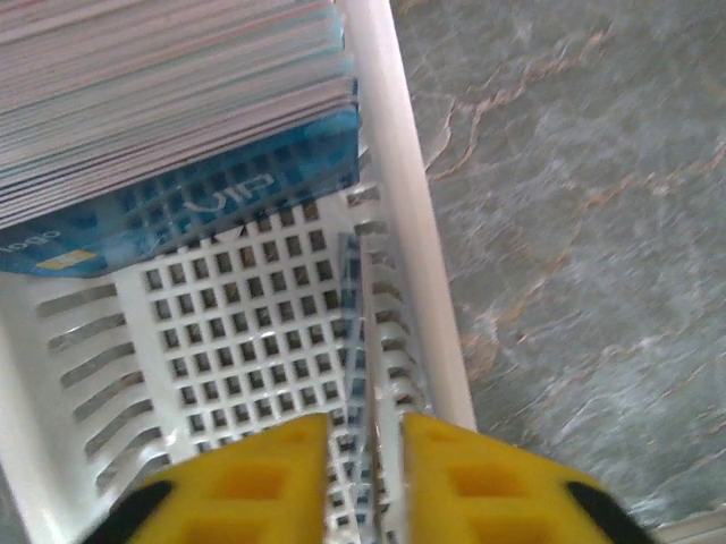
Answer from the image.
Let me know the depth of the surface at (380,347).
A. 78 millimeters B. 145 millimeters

B

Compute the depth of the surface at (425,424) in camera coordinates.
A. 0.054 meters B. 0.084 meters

B

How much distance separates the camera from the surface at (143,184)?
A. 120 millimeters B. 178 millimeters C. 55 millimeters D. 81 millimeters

D

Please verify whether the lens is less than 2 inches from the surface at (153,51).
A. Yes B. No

B

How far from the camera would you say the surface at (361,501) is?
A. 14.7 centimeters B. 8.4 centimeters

A

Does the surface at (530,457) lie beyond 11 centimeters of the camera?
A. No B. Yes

A

